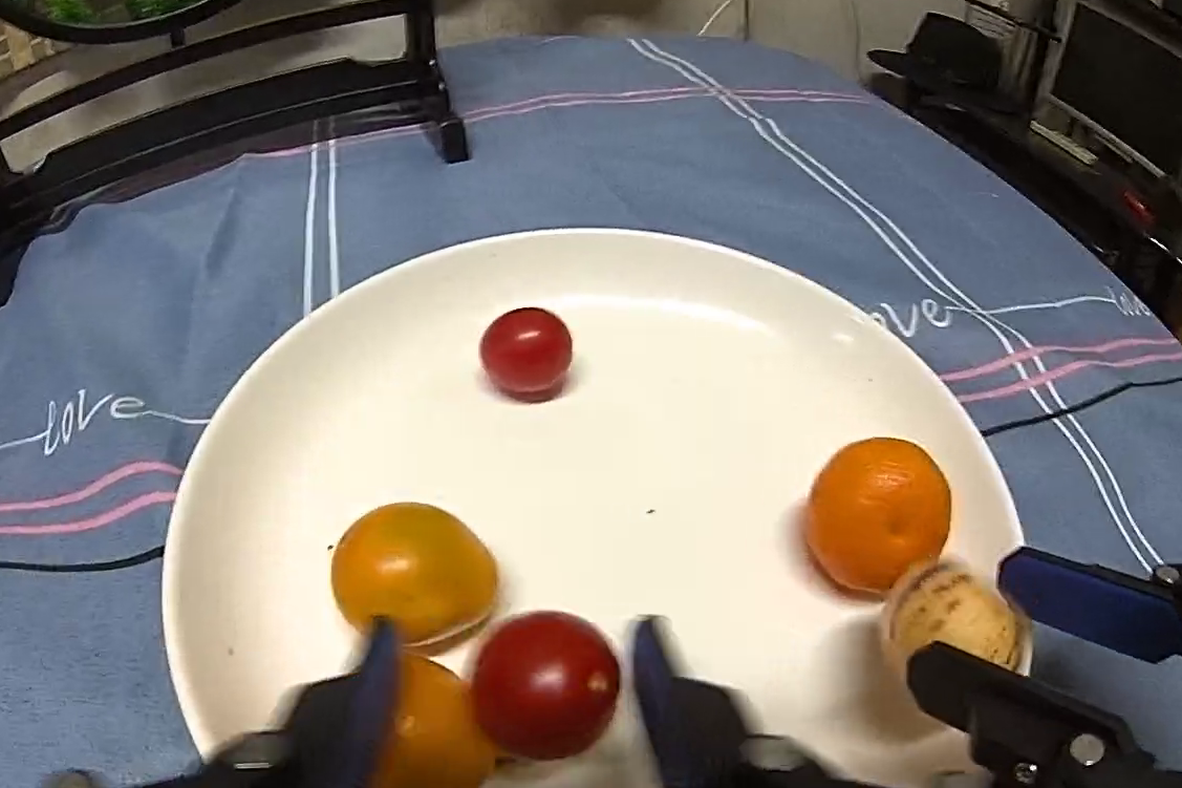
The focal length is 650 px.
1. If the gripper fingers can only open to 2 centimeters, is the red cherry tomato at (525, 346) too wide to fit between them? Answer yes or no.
Yes
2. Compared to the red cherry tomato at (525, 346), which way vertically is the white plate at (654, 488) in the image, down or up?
down
